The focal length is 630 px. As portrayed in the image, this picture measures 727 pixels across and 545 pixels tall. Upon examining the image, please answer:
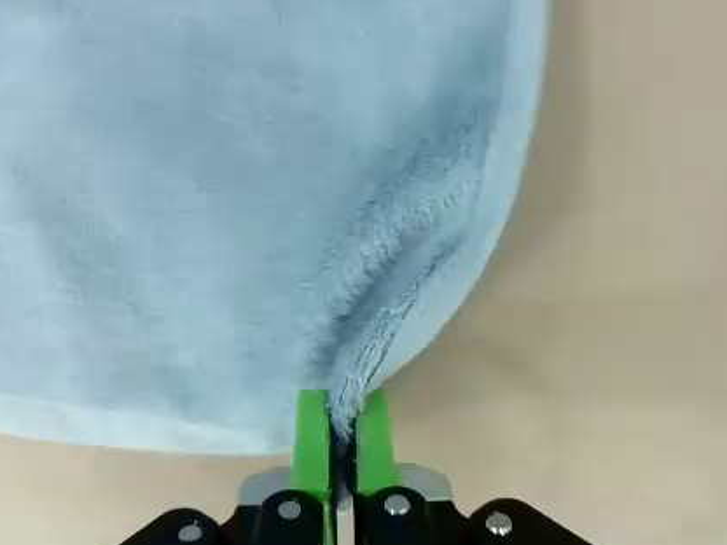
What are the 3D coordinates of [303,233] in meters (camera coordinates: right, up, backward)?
(-0.016, 0.010, -0.167)

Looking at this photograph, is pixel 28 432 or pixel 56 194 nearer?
pixel 56 194

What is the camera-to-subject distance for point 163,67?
15.2 cm

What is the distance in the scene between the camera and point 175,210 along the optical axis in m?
0.166

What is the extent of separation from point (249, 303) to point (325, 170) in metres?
0.044

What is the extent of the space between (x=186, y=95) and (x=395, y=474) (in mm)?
105

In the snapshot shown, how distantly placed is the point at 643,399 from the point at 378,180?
10.6 cm

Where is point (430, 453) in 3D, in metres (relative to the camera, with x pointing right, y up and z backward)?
(0.021, -0.056, -0.191)

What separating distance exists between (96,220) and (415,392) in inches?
4.09

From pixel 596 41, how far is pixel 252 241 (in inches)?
4.09

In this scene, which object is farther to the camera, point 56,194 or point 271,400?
point 271,400

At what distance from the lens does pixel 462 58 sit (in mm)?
147

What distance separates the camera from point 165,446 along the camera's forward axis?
0.196m

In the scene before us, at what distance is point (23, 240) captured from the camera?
6.77 inches

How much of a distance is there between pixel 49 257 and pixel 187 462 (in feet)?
0.263

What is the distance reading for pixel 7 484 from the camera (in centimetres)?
21.1

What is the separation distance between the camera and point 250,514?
10.7 centimetres

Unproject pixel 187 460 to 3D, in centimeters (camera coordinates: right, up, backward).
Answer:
(-5.8, -6.2, -19.8)

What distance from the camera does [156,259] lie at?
172mm

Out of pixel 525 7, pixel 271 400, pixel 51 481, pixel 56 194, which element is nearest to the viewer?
pixel 525 7

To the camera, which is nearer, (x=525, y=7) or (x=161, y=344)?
(x=525, y=7)

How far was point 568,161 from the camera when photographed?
156 millimetres

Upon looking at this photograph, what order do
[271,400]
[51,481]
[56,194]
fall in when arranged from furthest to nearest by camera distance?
1. [51,481]
2. [271,400]
3. [56,194]
